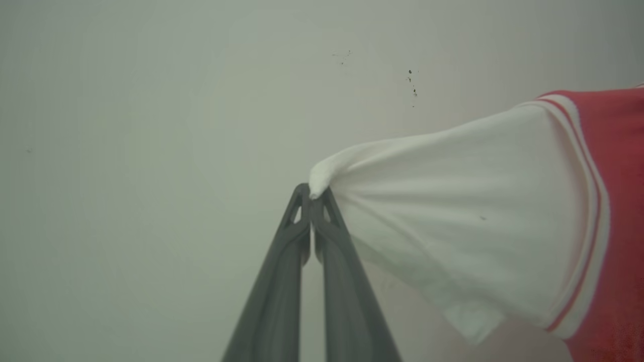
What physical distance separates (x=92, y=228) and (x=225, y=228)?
0.20 m

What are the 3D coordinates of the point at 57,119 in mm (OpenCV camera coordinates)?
(-426, -88, 374)

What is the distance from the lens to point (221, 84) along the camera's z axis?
0.39 metres

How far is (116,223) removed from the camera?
0.35 m

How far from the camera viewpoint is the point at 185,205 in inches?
14.26

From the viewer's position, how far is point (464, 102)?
32.6cm

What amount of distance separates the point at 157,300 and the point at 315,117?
1.233 feet

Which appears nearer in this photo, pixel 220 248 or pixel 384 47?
pixel 384 47

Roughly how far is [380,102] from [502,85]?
170 mm

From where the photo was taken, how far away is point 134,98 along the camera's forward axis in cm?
39.9

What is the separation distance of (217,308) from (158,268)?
0.11 m

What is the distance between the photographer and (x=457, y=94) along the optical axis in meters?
0.33

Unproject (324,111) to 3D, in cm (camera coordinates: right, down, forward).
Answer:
(0.4, -8.3, 32.8)

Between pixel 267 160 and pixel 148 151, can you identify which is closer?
pixel 267 160

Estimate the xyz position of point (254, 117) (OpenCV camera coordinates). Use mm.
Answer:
(-97, -82, 359)

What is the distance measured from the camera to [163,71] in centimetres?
40.4

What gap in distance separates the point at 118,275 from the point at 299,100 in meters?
0.37

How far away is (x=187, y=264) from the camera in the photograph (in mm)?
374

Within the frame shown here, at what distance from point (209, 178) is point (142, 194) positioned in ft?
0.34

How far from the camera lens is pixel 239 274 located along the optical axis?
0.37 m

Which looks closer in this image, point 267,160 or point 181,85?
point 267,160
